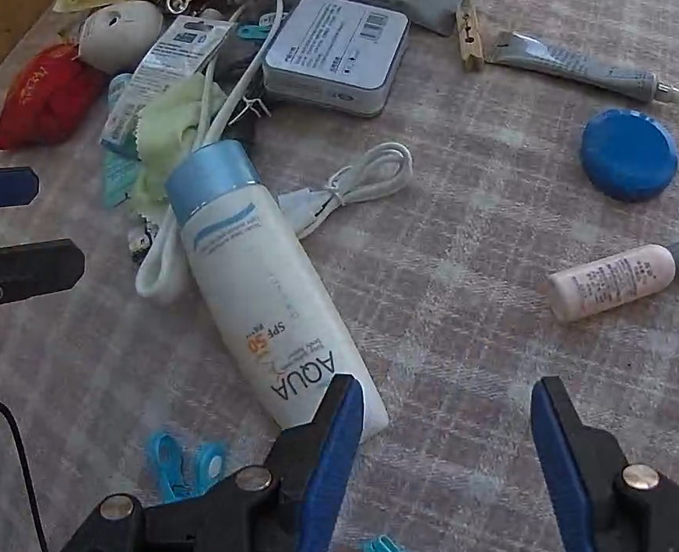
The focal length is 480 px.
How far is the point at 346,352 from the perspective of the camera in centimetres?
18.0

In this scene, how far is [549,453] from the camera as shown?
0.287ft

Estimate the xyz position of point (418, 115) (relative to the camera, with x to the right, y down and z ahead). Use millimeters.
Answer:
(39, -84, 238)

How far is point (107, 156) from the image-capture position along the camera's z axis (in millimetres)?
285

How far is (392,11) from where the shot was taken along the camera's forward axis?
24.2 centimetres

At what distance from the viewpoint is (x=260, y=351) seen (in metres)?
0.180

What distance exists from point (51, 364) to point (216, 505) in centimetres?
22.9

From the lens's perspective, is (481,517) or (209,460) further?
(209,460)

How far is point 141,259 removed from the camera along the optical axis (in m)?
0.245

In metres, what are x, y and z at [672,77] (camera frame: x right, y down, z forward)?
(0.184, -0.116, 0.208)

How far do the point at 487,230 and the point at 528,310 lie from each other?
0.134ft

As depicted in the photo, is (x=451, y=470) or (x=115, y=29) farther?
(x=115, y=29)

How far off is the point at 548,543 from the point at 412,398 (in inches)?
3.13

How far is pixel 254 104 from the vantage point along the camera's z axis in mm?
256

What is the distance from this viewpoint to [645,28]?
0.743ft

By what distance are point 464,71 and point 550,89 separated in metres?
0.049

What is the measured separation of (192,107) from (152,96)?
0.051 m

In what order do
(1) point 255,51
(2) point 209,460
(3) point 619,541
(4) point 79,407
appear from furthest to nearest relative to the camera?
(1) point 255,51
(4) point 79,407
(2) point 209,460
(3) point 619,541

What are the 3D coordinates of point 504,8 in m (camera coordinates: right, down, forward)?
(0.097, -0.171, 0.258)

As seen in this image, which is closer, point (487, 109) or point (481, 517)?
point (481, 517)

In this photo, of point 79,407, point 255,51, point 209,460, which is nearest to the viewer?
point 209,460

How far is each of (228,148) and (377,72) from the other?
83 millimetres

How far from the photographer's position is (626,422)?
0.509ft
